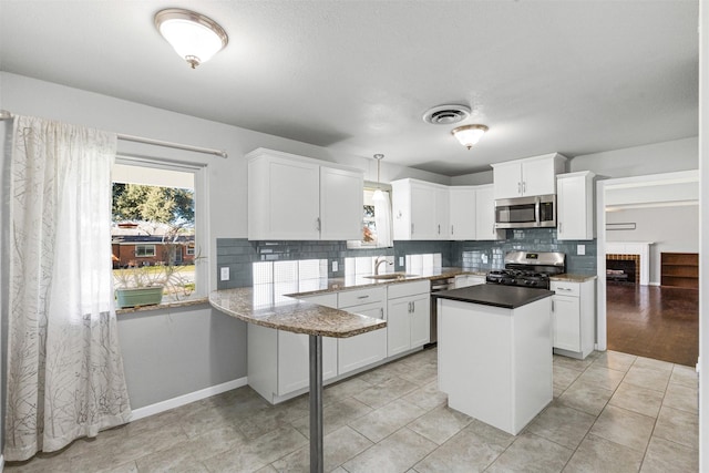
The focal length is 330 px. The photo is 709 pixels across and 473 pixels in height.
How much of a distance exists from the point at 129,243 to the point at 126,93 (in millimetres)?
1089

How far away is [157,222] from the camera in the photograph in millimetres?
2721

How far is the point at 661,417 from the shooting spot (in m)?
2.46

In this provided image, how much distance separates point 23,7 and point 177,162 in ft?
4.35

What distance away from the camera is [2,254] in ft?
6.55

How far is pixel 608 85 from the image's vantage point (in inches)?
89.2

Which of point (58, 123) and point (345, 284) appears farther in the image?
point (345, 284)

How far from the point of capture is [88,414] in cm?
220

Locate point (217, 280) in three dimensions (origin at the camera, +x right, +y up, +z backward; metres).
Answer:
(-1.20, -0.39, -2.93)

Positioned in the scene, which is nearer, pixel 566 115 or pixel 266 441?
pixel 266 441

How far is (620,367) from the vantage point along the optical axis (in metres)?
3.43

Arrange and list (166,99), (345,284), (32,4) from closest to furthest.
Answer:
(32,4), (166,99), (345,284)

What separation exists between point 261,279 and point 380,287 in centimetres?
117

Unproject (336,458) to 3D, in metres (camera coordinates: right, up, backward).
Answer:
(-0.11, -1.34, -2.02)

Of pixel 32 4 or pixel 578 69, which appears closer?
pixel 32 4

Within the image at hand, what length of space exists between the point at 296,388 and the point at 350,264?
167cm

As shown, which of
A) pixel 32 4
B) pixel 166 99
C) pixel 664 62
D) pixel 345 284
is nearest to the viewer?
pixel 32 4

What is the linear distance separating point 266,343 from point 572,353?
331cm

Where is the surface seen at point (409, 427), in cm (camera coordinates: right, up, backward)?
(39, -134, -235)

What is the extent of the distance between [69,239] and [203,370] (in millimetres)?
1404

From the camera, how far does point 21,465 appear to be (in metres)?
1.96

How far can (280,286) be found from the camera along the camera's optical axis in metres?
3.12

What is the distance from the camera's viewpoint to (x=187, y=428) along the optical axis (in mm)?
2354
